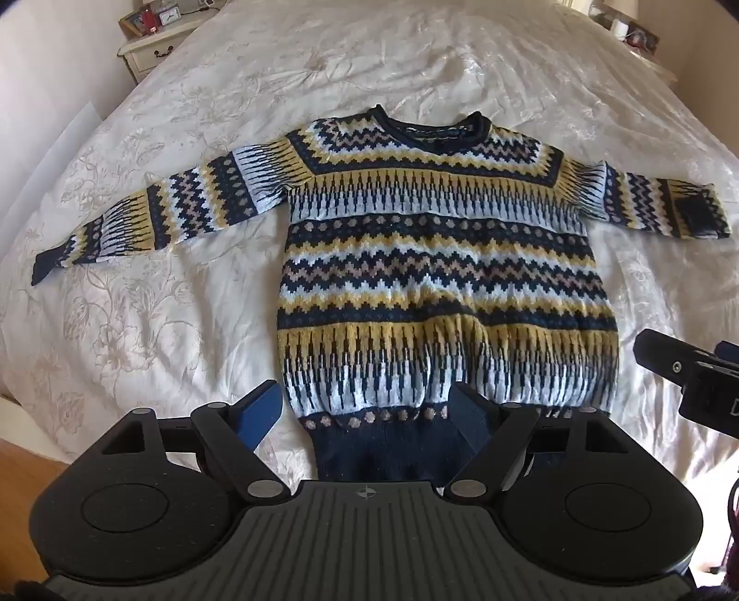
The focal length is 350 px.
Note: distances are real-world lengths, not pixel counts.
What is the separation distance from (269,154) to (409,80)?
323mm

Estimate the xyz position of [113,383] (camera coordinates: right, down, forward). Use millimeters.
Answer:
(-288, 87, 309)

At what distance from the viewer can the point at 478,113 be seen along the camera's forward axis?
46.9cm

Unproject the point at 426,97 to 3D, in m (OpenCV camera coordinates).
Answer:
(0.106, -0.366, 0.513)

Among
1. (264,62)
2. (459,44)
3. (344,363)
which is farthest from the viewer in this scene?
(459,44)

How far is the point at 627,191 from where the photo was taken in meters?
0.415

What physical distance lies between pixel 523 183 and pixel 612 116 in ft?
1.286

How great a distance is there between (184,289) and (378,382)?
0.792 ft

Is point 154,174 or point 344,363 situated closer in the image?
point 344,363

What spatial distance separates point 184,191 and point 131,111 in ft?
1.248

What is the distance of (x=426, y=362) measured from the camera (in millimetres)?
316

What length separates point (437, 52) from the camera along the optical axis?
2.024ft

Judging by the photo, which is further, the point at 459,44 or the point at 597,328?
the point at 459,44

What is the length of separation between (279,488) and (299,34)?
0.971 m

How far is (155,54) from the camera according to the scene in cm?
112.3

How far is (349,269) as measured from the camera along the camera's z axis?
0.362 meters

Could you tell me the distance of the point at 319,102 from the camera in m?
0.505

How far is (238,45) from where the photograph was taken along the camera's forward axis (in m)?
0.645

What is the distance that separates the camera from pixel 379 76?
0.552 meters

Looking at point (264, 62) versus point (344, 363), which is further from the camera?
point (264, 62)

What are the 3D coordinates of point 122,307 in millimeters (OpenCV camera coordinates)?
(-286, -1, 332)

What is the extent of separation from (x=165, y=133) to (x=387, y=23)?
0.663 meters

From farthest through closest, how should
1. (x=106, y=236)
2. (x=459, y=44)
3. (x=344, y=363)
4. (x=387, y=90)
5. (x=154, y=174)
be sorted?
1. (x=459, y=44)
2. (x=387, y=90)
3. (x=154, y=174)
4. (x=106, y=236)
5. (x=344, y=363)
